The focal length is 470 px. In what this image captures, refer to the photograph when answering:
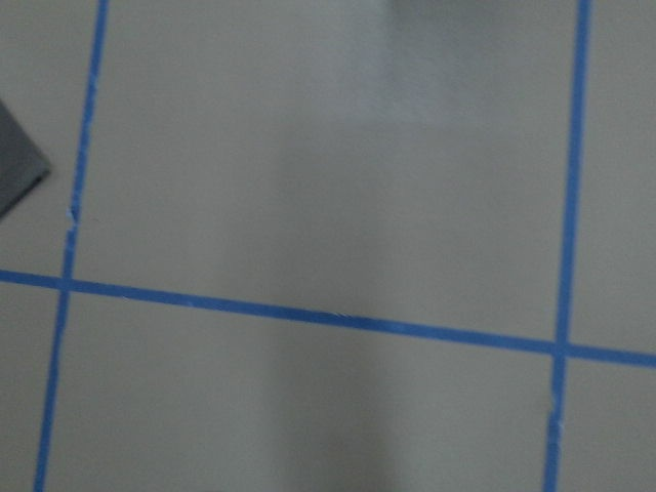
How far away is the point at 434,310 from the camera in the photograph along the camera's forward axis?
368 mm

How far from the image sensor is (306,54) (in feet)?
1.29

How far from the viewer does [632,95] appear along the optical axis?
361mm

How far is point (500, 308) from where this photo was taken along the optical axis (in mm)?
362

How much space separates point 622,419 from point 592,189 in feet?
0.57

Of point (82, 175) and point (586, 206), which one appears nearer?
point (586, 206)

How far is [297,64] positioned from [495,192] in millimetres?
191

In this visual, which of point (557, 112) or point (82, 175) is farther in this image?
point (82, 175)

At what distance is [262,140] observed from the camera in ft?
1.29

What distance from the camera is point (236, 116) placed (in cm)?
39.6

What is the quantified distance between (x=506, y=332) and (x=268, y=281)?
7.47 inches

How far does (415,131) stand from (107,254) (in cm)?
27.6

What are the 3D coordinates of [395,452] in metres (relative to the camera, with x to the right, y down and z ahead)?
(0.051, 0.161, 0.366)

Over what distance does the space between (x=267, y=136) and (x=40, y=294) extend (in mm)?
237

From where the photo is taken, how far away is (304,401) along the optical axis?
376mm

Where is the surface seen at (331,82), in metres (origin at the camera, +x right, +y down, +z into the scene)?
(0.002, -0.133, 0.388)

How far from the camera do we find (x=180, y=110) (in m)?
0.40

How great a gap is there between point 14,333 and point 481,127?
426 mm

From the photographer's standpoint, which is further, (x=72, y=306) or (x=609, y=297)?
(x=72, y=306)

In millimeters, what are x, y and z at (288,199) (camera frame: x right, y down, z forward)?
(-33, -37, 386)

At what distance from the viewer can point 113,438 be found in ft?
1.28
